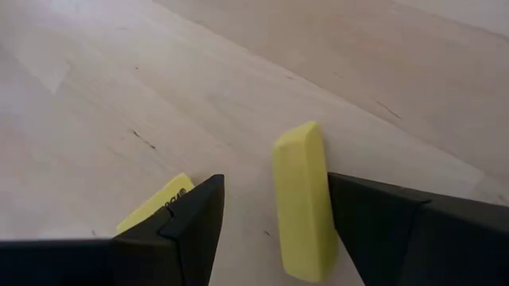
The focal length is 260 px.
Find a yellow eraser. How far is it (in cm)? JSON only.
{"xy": [308, 235], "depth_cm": 9.0}
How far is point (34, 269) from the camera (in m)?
0.04
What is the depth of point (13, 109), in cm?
17.0
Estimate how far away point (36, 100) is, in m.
0.16
